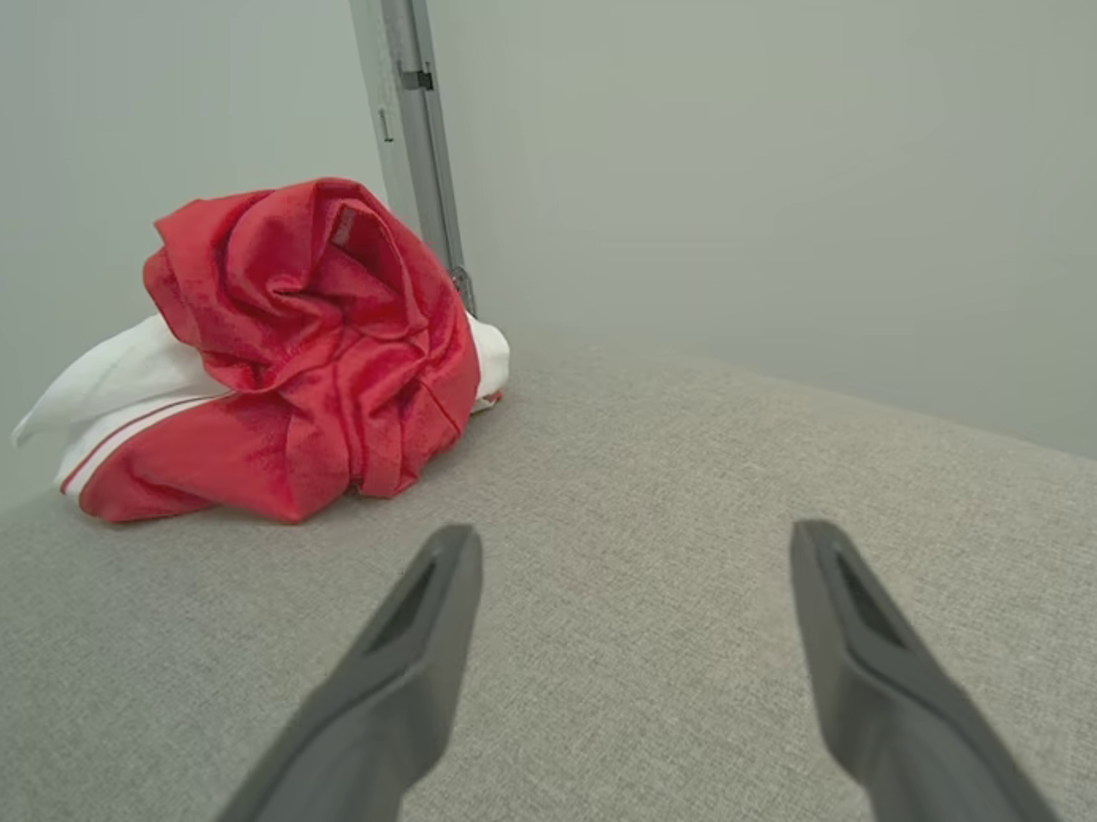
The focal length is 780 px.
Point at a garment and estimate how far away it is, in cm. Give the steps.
Location: (289, 351)
Edges: (116, 522), (408, 231)
Span in the image = √((408 − 116)² + (522 − 231)²) = 412 px
True span ≈ 21.1 cm
Depth = focal length × true span / span in the image = 780 × 21.1 / 412 = 39.9 cm
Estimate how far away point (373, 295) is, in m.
0.39
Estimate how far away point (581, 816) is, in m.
0.24
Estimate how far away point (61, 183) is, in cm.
69.9
